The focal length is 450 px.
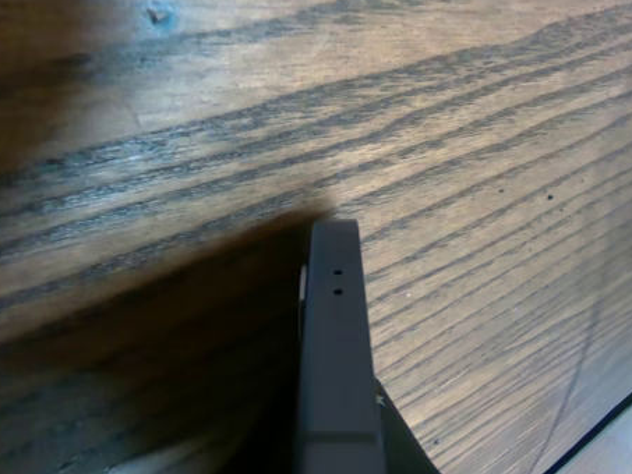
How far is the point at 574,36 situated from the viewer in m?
0.104

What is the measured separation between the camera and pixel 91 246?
0.062 m

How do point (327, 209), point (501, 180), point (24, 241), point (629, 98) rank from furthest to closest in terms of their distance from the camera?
1. point (629, 98)
2. point (501, 180)
3. point (327, 209)
4. point (24, 241)

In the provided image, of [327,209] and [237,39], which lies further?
[327,209]

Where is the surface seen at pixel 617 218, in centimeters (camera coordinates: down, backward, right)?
(-0.7, -16.4, 11.4)

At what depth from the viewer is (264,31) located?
2.49 inches

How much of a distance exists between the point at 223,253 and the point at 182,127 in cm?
2.1

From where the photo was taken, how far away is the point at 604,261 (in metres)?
0.175

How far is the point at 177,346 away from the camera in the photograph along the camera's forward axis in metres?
0.076

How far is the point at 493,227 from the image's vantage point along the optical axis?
0.117 meters

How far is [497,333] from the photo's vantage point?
0.143 meters

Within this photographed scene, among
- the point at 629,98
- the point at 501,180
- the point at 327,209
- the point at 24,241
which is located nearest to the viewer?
the point at 24,241

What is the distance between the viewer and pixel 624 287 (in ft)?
0.665

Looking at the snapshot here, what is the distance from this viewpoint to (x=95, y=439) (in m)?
0.074

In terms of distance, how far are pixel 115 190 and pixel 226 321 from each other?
0.030 m

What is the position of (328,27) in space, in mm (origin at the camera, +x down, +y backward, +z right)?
(-32, -68, 2)

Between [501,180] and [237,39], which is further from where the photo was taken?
[501,180]

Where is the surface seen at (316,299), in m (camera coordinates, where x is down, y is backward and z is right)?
(0.010, -0.070, 0.000)

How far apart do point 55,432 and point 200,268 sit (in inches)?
1.28

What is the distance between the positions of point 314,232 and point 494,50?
0.176ft

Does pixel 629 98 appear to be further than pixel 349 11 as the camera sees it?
Yes

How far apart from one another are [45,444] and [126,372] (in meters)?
0.015

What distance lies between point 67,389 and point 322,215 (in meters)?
0.048
